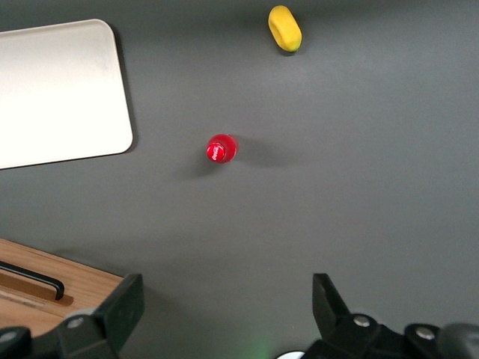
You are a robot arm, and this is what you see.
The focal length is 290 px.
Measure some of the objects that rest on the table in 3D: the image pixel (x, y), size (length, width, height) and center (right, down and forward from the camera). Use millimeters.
- red bottle: [221, 148], [53, 50, 107], [-31, -60, 562] mm
- yellow mango: [284, 27], [82, 45, 60], [84, -281, 547] mm

